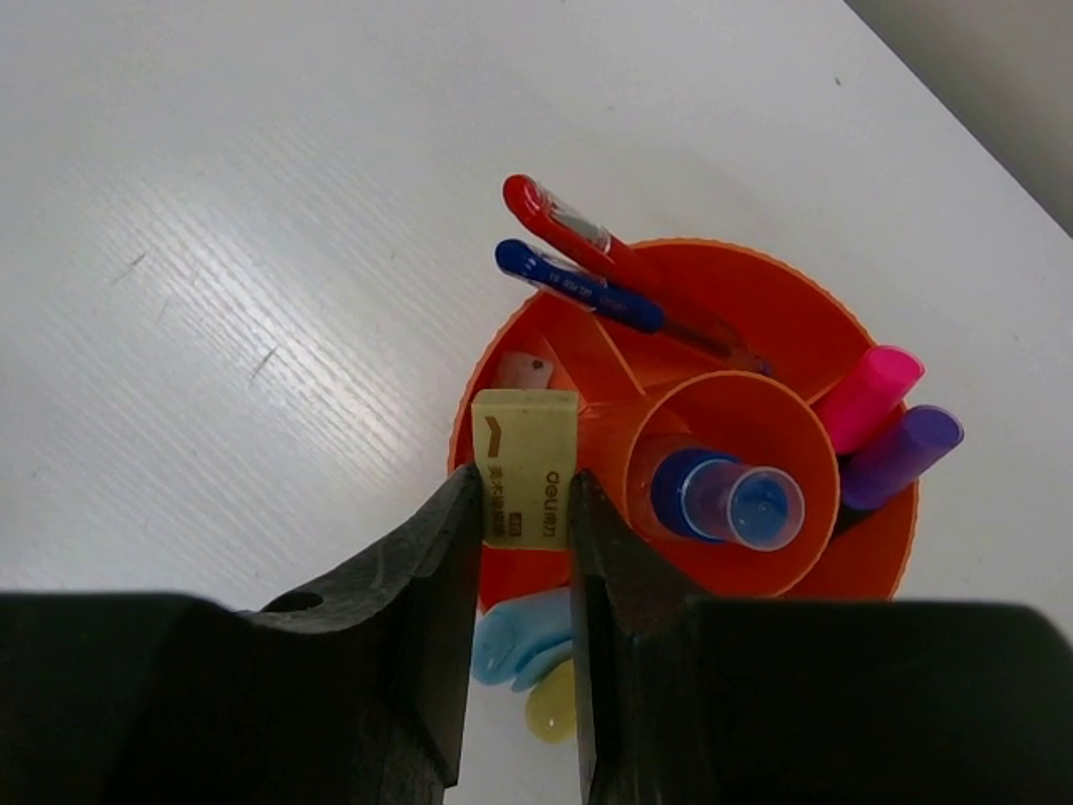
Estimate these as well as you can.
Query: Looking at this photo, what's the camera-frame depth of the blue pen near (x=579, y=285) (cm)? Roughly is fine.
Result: Approximately 17 cm.
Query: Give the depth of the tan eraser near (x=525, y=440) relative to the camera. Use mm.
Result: Approximately 135 mm.
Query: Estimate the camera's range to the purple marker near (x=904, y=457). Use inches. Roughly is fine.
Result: Approximately 8 in.
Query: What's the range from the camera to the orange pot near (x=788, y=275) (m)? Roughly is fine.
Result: Approximately 0.21 m.
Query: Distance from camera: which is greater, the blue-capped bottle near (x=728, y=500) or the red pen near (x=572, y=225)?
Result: The red pen.
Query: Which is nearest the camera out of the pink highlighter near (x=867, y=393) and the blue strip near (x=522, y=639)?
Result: The blue strip.
